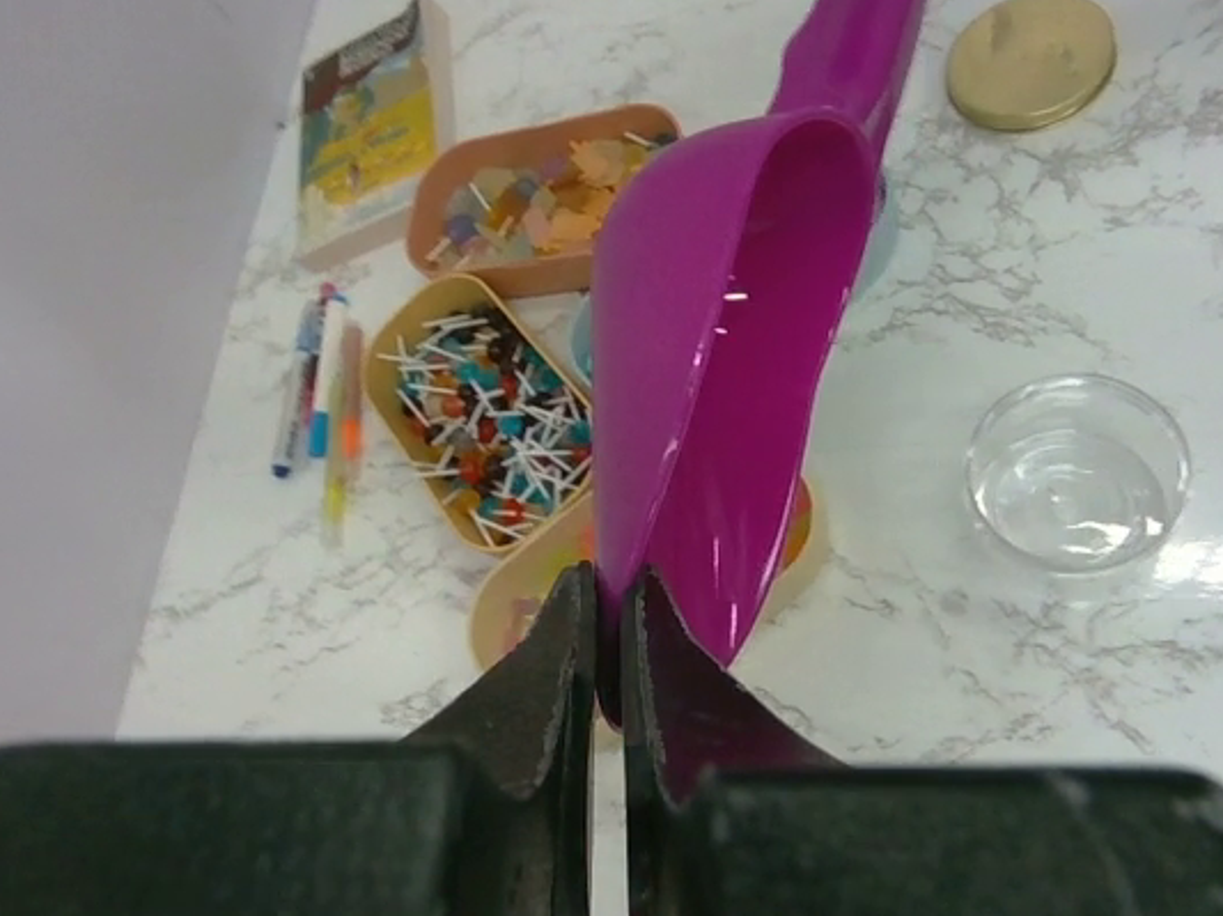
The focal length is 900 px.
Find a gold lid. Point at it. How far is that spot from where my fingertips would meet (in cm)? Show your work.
Where the fingertips would meet: pixel (611, 586), depth ≈ 14.9 cm
Gold lid: pixel (1038, 56), depth ≈ 47.7 cm
Ahead = object depth - fingertip depth = 47.7 - 14.9 = 32.8 cm
Right of the fingertips ≈ 22.5 cm
Down from the fingertips ≈ -24.2 cm
Straight-line distance = sqrt(ahead^2 + right^2 + down^2) = sqrt(32.8^2 + 22.5^2 + (-24.2)^2) = 46.6 cm
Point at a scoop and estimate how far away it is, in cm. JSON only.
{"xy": [728, 258], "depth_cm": 14.1}
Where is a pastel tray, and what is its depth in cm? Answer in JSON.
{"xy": [512, 591], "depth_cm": 48.4}
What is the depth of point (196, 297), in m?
0.676
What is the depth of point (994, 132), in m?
0.484
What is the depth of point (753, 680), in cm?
44.1
